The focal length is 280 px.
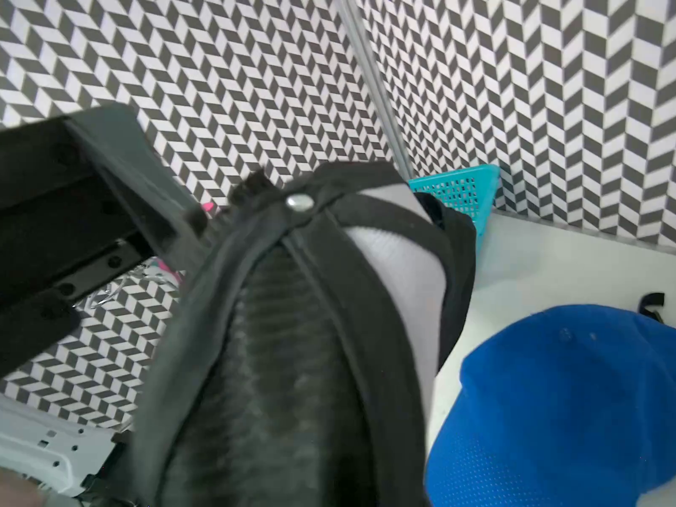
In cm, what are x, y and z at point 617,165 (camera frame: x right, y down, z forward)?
(37.0, -10.9, 36.8)

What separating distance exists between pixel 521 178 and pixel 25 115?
829 millimetres

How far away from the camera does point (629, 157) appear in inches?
13.82

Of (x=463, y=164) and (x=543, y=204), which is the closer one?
(x=543, y=204)

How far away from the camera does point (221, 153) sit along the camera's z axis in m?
0.605

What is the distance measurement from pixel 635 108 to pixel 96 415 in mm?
1069

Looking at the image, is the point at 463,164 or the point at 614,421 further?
the point at 463,164

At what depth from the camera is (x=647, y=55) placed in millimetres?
287

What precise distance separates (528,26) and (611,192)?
24.1cm

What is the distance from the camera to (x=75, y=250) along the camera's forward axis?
117 millimetres

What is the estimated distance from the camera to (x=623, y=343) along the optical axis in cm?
25.8

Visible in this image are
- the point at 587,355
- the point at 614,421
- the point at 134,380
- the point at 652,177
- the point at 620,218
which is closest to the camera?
the point at 614,421

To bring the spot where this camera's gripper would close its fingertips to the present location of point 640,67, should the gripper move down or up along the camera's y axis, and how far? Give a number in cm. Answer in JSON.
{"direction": "up", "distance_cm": 23.8}

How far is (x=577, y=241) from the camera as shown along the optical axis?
438 mm

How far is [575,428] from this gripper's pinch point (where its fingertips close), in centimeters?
26.7

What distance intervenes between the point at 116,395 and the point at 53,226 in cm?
73.7

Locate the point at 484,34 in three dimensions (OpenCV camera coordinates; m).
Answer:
(0.214, -0.296, 0.414)

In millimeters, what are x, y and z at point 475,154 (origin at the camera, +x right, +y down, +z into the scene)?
(276, -184, 563)

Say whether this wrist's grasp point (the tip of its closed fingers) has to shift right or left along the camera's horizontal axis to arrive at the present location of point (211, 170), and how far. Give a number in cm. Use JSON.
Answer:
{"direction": "left", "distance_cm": 27.3}

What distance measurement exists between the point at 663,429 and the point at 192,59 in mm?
780

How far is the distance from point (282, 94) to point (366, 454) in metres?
0.676

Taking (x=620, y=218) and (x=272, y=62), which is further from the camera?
(x=272, y=62)

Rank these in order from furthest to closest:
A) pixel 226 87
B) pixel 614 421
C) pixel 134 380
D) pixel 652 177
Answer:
pixel 134 380 > pixel 226 87 > pixel 652 177 > pixel 614 421

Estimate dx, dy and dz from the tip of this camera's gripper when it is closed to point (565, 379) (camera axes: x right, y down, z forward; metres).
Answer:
(0.213, 0.061, 0.173)

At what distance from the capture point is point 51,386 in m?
0.588

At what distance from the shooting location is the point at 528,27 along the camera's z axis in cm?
36.1

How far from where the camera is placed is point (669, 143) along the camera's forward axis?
312mm
